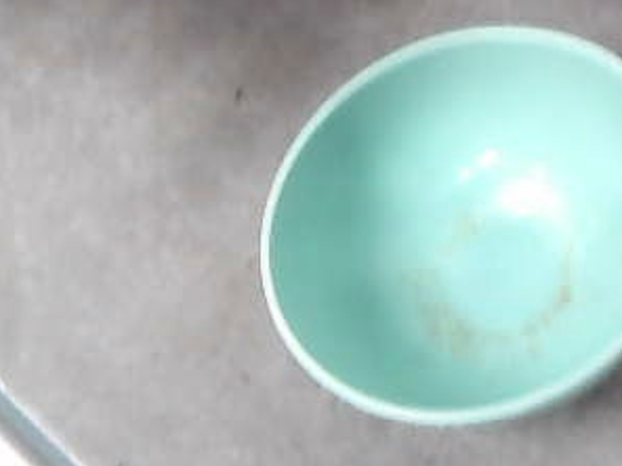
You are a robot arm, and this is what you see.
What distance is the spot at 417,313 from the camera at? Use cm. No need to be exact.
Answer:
Roughly 32 cm from the viewpoint.
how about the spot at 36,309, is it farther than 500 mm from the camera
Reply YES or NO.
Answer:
NO.
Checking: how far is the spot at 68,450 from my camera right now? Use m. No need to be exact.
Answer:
The spot at 68,450 sits about 0.35 m away.
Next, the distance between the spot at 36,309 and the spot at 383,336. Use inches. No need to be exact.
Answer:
Roughly 6 in in a straight line.
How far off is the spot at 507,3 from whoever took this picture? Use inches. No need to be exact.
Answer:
It's roughly 14 in from the lens.
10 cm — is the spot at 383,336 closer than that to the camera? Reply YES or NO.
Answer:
NO.
